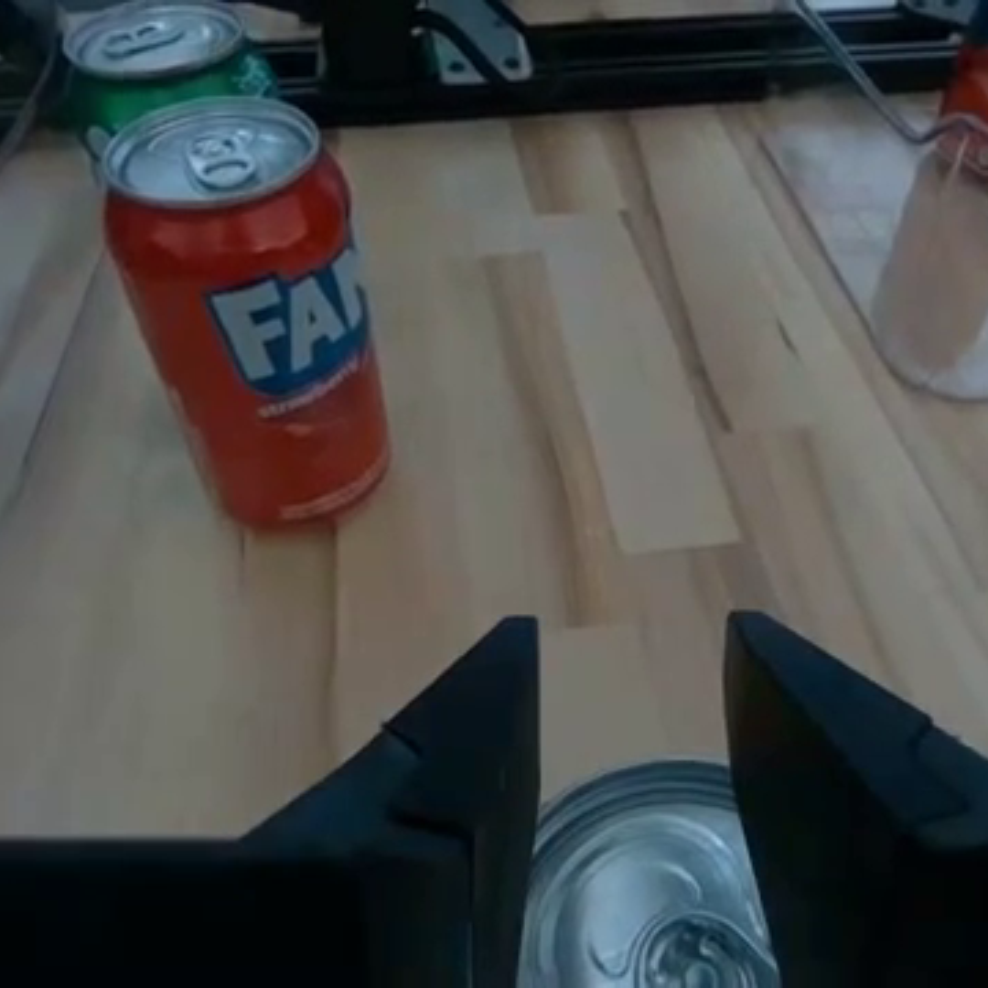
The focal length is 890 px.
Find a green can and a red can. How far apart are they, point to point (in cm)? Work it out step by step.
Green can: at (155, 53), depth ≈ 26.5 cm
Red can: at (229, 234), depth ≈ 21.6 cm
Offset in the image plane ≈ 8.0 cm
Depth offset = 26.5 − 21.6 = 4.9 cm
Straight-line distance = √(offset in the image plane² + depth offset²) = √(8.0² + 4.9²) = 9.4 cm
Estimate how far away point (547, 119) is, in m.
0.491
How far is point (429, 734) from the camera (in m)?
0.073
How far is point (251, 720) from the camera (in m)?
0.254
